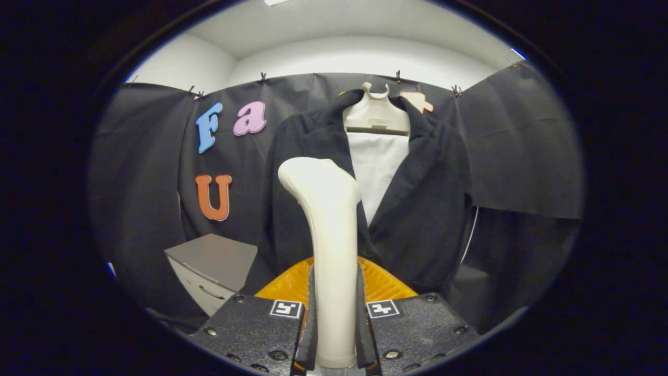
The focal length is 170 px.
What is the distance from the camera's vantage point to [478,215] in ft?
2.06

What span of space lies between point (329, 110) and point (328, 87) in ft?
2.04

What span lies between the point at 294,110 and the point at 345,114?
0.55 metres

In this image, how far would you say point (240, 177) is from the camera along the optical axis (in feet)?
2.31

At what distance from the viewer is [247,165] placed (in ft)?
2.31

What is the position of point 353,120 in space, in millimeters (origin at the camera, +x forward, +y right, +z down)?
(291, 27, -150)

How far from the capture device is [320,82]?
0.70 metres

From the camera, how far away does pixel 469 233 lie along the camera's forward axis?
65.1 cm

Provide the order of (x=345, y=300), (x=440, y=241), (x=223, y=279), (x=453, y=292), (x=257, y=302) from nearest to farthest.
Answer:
(x=257, y=302) → (x=345, y=300) → (x=440, y=241) → (x=223, y=279) → (x=453, y=292)

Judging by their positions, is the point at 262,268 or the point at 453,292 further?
the point at 453,292

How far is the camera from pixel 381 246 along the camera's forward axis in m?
0.25

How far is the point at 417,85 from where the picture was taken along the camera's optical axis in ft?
2.33

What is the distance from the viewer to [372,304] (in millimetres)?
64

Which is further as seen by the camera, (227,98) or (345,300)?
(227,98)

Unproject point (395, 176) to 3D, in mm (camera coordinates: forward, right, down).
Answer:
(261, 91, -25)

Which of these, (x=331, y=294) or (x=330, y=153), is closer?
(x=331, y=294)

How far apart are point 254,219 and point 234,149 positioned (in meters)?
0.41

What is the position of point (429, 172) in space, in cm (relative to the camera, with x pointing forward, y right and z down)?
(25.6, 15.4, -3.5)

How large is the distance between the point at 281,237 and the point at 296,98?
770 mm

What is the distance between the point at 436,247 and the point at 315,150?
28.4 centimetres

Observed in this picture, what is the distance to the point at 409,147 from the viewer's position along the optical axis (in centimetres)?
26.1

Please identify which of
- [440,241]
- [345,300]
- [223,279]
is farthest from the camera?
[223,279]

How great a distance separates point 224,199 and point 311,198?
808 mm
